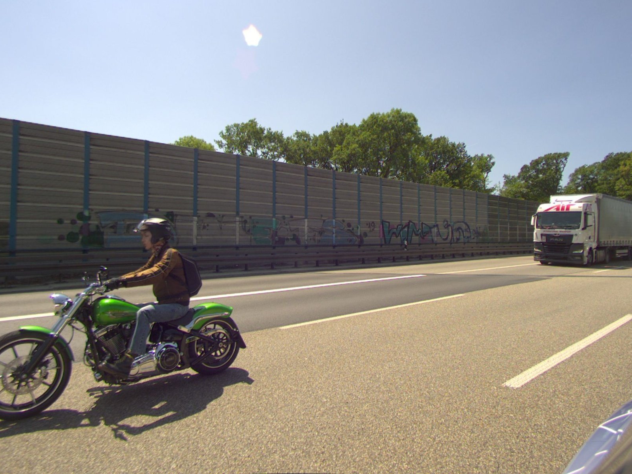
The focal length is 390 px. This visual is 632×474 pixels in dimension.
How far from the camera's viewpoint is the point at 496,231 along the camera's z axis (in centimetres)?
3393

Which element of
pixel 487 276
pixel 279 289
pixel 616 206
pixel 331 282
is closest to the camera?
pixel 279 289

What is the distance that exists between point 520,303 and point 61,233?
44.3 ft

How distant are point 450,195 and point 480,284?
58.8 feet

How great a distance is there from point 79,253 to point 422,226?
2049 cm

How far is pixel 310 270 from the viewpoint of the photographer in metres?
17.2

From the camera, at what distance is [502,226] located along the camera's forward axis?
34.7 m

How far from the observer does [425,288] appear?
37.5 ft

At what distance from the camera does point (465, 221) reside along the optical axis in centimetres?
3059

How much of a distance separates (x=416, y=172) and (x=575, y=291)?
5293cm

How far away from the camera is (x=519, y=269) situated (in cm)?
1906

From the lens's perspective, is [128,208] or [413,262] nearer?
[128,208]

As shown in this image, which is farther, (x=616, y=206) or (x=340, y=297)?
(x=616, y=206)

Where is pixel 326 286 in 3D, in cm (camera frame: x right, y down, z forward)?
(31, 142, 1180)

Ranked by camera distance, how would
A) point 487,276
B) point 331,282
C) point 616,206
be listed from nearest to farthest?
point 331,282 → point 487,276 → point 616,206

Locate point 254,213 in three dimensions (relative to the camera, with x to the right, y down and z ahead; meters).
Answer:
(-2.83, -1.04, 17.73)

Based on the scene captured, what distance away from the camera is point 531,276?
15.3 metres

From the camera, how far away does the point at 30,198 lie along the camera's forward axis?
39.3ft

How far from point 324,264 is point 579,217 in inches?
609

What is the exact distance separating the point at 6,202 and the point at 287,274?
952 centimetres

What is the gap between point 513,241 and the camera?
36.2 metres

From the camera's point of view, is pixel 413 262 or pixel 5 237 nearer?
pixel 5 237

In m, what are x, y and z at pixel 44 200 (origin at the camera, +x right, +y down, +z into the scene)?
(-8.77, -1.12, 12.23)
